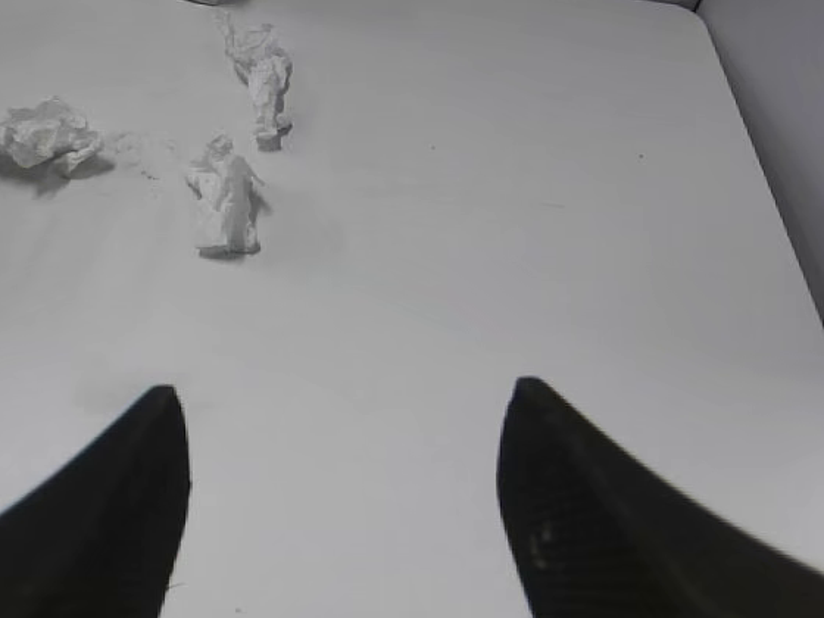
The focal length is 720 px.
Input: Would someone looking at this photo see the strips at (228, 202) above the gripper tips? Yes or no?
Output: Yes.
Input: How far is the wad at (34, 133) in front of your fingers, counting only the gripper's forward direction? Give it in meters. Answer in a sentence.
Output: The fingertips would come level with the wad at (34, 133) after a forward move of 0.329 m.
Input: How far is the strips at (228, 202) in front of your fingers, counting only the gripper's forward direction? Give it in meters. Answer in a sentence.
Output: The fingertips would come level with the strips at (228, 202) after a forward move of 0.289 m.
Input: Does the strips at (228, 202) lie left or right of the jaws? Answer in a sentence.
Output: The strips at (228, 202) is positioned to the gripper's left.
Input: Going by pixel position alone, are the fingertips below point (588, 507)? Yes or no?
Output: No.
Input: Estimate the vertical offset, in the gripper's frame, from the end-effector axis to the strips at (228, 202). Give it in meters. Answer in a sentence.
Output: In the end effector's frame, the vertical correction needed to align with the strips at (228, 202) is 0.048 m down.
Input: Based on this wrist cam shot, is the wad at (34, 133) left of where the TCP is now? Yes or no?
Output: yes
